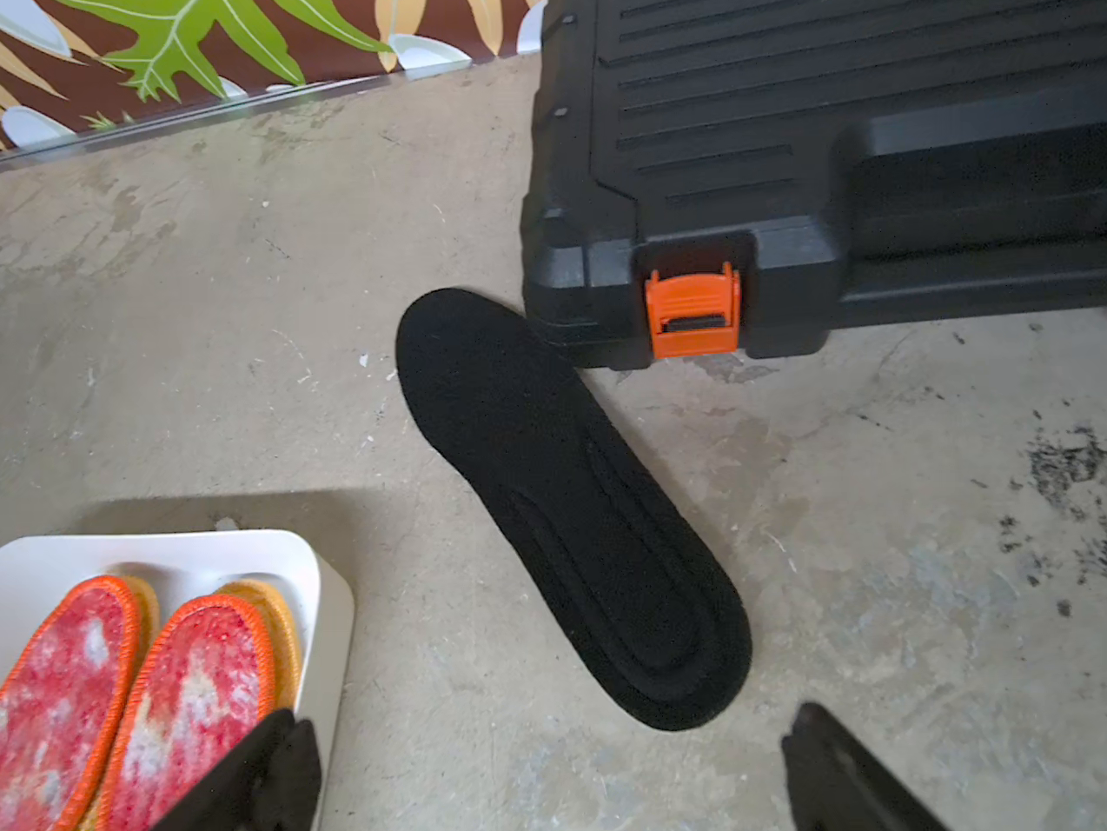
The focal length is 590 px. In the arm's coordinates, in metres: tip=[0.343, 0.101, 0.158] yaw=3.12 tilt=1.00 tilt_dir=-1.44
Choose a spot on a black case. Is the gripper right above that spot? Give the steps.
Black case: at (974, 112)
Going straight down, the gripper lands at: (632, 755)
Gap right in the image ≈ 0.146 m
Gap up in the image ≈ 0.191 m
Image right, in the arm's axes = (cos(yaw), sin(yaw)) = (cos(3.12), sin(3.12)) = (-1.000, 0.022)
Image up, in the arm's axes = (-sin(yaw), cos(yaw)) = (-0.022, -1.000)
Move = gap right · image right + gap up · image up = 0.146 · (-1.000, 0.022) + 0.191 · (-0.022, -1.000) = (-0.150, -0.188) m
New position = tip + move = (0.343, 0.101) + (-0.150, -0.188) = (0.193, -0.087) m
Distance to move = √((-0.150)² + (-0.188)²) = 0.241 m
Lined up (within 0.02 m)? 0.241 ≥ 0.02, so no
